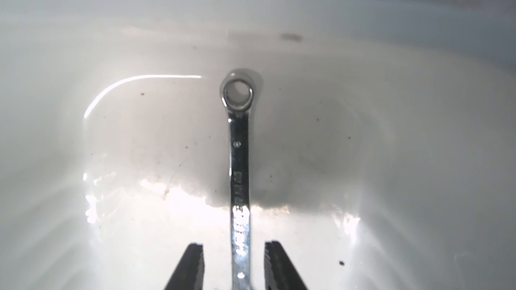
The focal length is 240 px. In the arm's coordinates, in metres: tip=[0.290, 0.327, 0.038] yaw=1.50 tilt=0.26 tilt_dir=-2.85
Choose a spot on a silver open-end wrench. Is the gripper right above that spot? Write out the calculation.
Silver open-end wrench: pixel (237, 85)
Spot straight below the gripper: (231, 213)
Offset right in the picture ≈ 0.002 m
Offset up in the picture ≈ 0.058 m
Picture right, in the arm's axes = (cos(yaw), sin(yaw)) = (cos(1.50), sin(1.50)) = (0.071, 0.997)
Picture up, in the arm's axes = (-sin(yaw), cos(yaw)) = (-0.997, 0.071)
Move = offset right × picture right + offset up × picture up = 0.002 × (0.071, 0.997) + 0.058 × (-0.997, 0.071) = (-0.058, 0.006) m
Goal = tip + move = (0.290, 0.327) + (-0.058, 0.006) = (0.232, 0.333) m
Distance to move = √((-0.058)² + 0.006²) = 0.058 m
Lined up (within 0.02 m)? 0.058 ≥ 0.02, so no
